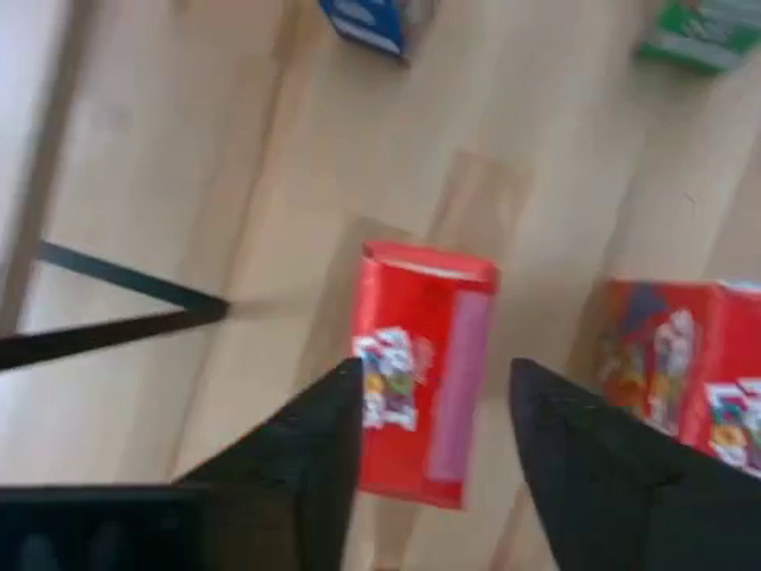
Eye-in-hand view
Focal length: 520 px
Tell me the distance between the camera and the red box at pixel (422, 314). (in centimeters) 14.3
